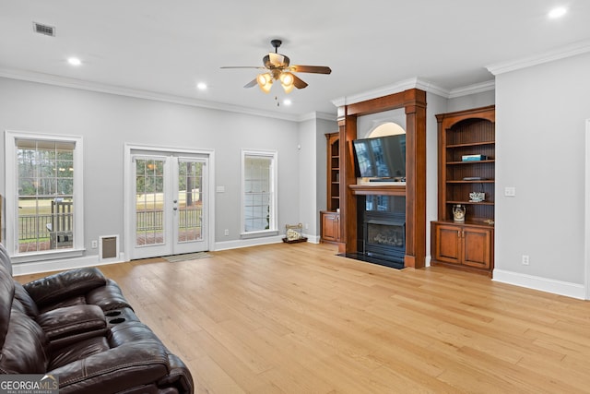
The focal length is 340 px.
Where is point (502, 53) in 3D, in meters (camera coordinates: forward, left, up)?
(4.39, -2.68, 1.84)

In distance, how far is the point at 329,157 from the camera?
816cm

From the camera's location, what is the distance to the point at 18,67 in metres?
4.96

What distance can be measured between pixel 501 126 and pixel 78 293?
5.34 metres

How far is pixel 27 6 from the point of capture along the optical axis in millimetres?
3297

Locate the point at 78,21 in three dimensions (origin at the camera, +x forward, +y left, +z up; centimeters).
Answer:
(359, 227, 184)

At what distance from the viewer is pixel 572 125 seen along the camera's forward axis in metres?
4.16

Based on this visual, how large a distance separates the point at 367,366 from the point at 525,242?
3.28m

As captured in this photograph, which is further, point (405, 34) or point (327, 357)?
point (405, 34)

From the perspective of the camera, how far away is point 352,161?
6.77 m

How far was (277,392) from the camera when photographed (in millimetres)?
2266

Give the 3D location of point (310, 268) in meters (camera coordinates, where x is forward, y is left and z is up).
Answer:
(5.61, -0.25, -1.18)

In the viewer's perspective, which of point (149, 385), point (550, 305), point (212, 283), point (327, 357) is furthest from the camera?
point (212, 283)

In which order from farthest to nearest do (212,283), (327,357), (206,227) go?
(206,227) > (212,283) > (327,357)

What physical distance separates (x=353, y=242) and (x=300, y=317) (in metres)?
3.51

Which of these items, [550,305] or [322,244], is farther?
[322,244]

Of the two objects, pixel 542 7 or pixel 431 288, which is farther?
pixel 431 288

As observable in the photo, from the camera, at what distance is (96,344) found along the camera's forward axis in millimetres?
1827

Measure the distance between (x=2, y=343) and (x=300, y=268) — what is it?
4686 mm

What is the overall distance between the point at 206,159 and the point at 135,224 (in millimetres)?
1865

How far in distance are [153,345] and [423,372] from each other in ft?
6.45

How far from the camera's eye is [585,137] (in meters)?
4.04

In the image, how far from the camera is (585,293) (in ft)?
13.3
